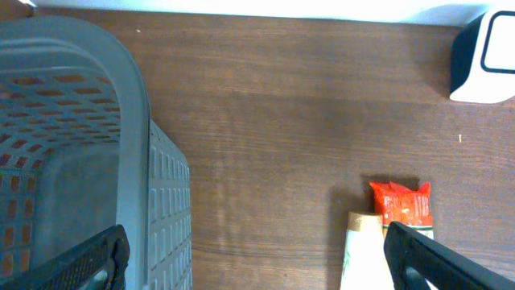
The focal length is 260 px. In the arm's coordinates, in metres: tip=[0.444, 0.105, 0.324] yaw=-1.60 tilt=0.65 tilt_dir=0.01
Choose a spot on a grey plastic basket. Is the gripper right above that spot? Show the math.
Grey plastic basket: pixel (95, 170)
Going straight down, the gripper lands at: (262, 206)
Offset right in the picture ≈ -0.279 m
Offset up in the picture ≈ 0.055 m
Picture right, in the arm's axes = (cos(yaw), sin(yaw)) = (cos(-1.60), sin(-1.60)) = (-0.029, -1.000)
Picture up, in the arm's axes = (-sin(yaw), cos(yaw)) = (1.000, -0.029)
Move = offset right × picture right + offset up × picture up = -0.279 × (-0.029, -1.000) + 0.055 × (1.000, -0.029) = (0.063, 0.277) m
New position = tip + move = (0.444, 0.105) + (0.063, 0.277) = (0.507, 0.382) m
Length of the move = √(0.063² + 0.277²) = 0.284 m
Lined up (within 0.02 m)? 0.284 ≥ 0.02, so no
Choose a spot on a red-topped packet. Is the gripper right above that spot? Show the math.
Red-topped packet: pixel (401, 204)
Going straight down, the gripper lands at: (262, 206)
Offset right in the picture ≈ 0.203 m
Offset up in the picture ≈ 0.006 m
Picture right, in the arm's axes = (cos(yaw), sin(yaw)) = (cos(-1.60), sin(-1.60)) = (-0.029, -1.000)
Picture up, in the arm's axes = (-sin(yaw), cos(yaw)) = (1.000, -0.029)
Move = offset right × picture right + offset up × picture up = 0.203 × (-0.029, -1.000) + 0.006 × (1.000, -0.029) = (0.000, -0.203) m
New position = tip + move = (0.444, 0.105) + (0.000, -0.203) = (0.444, -0.098) m
Length of the move = √(0.000² + (-0.203)²) = 0.203 m
Lined up (within 0.02 m)? 0.203 ≥ 0.02, so no
